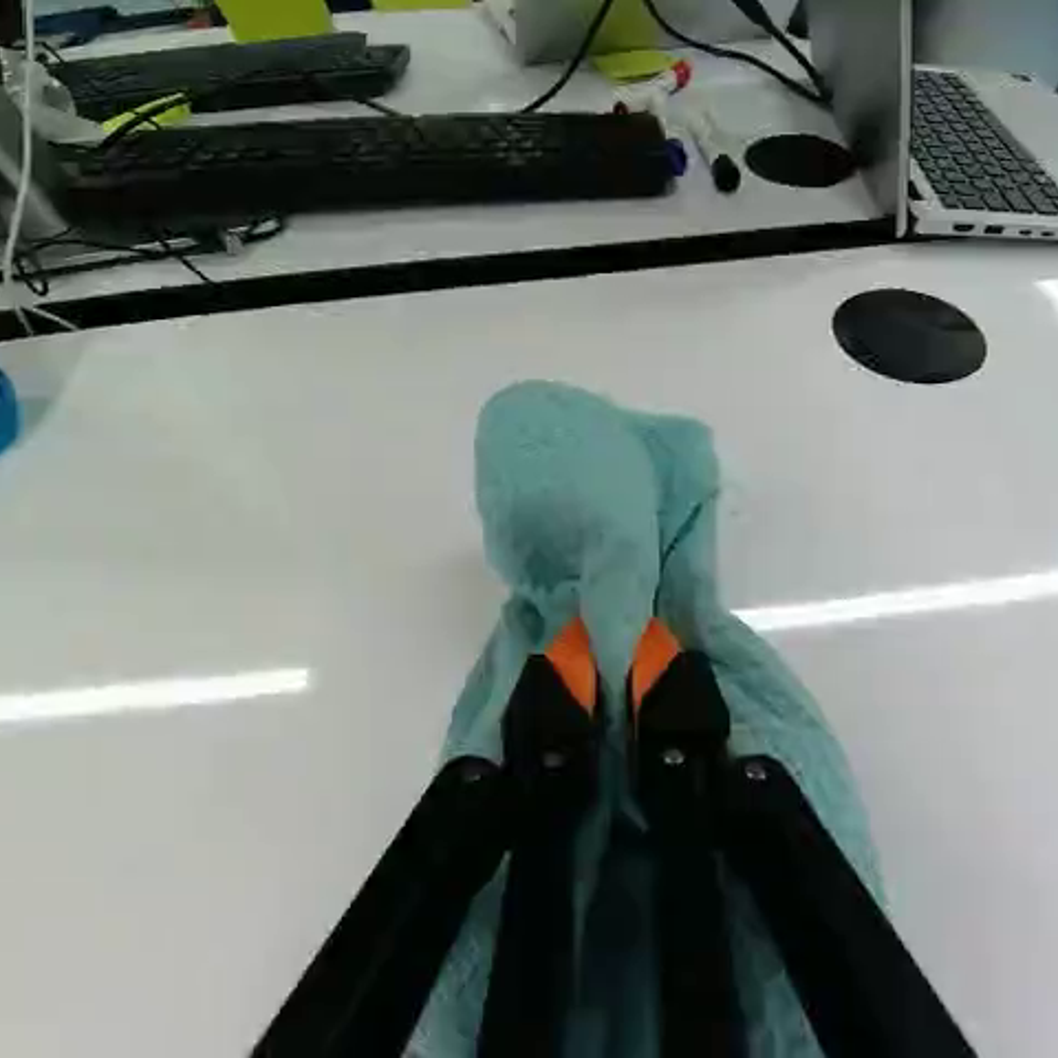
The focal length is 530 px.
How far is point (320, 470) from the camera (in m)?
0.267
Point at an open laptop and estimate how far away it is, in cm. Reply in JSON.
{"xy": [986, 144], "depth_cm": 41.9}
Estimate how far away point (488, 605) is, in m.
0.226
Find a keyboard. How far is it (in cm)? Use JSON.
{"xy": [369, 177], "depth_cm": 37.4}
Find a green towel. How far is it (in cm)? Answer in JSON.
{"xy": [600, 474], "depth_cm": 15.8}
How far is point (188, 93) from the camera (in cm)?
47.5
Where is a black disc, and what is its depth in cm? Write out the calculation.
Position in the image: (909, 336)
Opposite edges: (834, 337), (984, 337)
Size in the image = 984 - 834 = 150 px
Real size ≈ 9.2 cm
Distance = focal length · real size / size in the image = 530 · 9.2 / 150 = 32.5 cm
